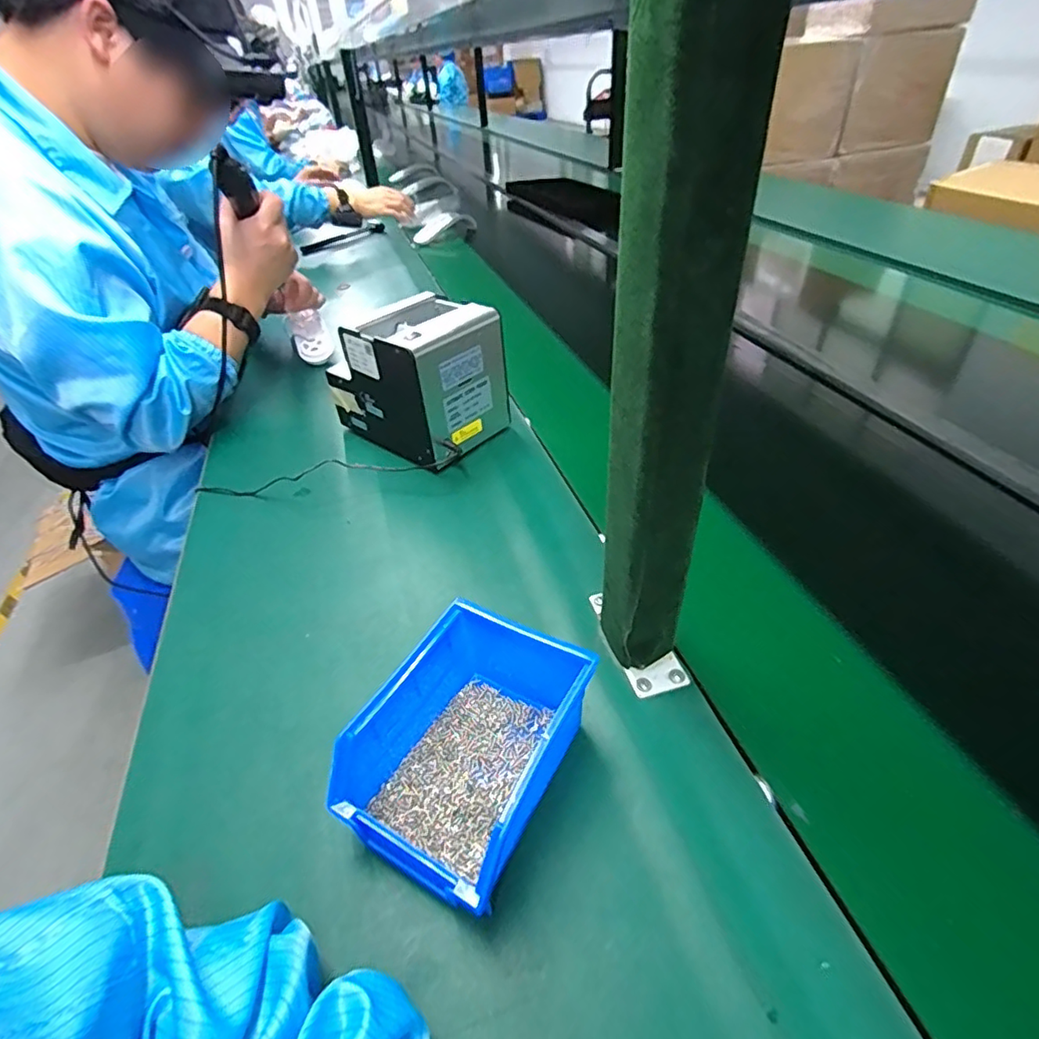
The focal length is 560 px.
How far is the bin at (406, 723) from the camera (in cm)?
34.6
